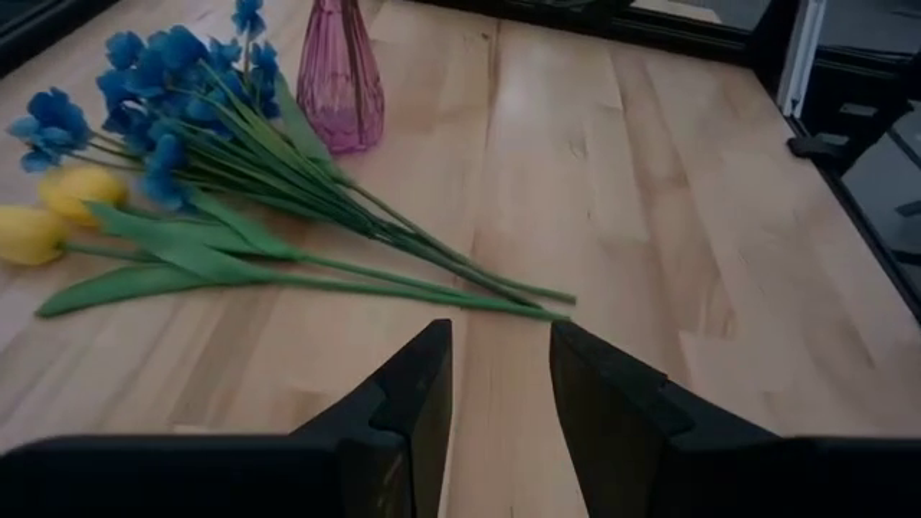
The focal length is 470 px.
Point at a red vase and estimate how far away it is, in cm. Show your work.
Location: (340, 92)
Edges: (298, 76), (379, 76)
Span in pixels = 379 - 298 = 81 px
Real span ~ 5.8 cm
Depth = focal length * real span / span in pixels = 470 * 5.8 / 81 = 33.7 cm
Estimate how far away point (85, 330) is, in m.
0.247
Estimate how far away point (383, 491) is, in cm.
4.8
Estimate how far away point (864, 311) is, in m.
0.343
